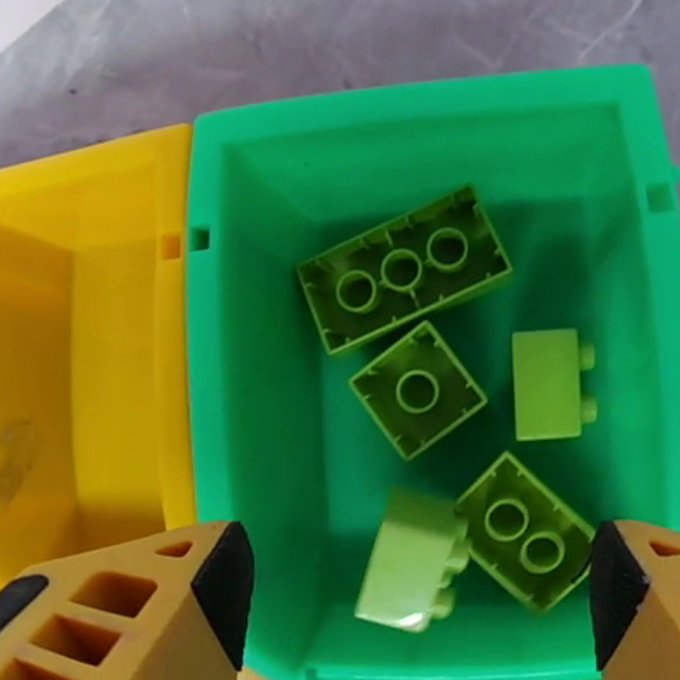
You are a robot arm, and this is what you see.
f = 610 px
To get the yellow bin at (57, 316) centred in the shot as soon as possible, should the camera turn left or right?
left
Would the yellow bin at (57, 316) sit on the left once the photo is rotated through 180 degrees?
no
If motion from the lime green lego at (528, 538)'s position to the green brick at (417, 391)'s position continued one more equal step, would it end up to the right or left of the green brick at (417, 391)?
left
